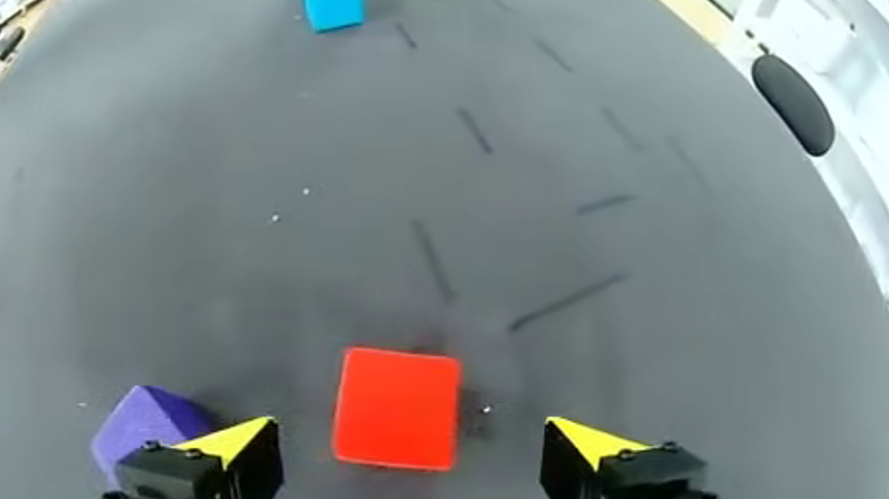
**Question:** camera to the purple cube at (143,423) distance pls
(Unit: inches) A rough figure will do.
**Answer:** About 4 in

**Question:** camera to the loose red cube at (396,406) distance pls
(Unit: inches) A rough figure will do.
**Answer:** About 4 in

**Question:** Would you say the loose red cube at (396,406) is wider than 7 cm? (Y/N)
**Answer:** N

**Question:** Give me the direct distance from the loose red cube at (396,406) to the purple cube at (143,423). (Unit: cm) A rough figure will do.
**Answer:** About 7 cm

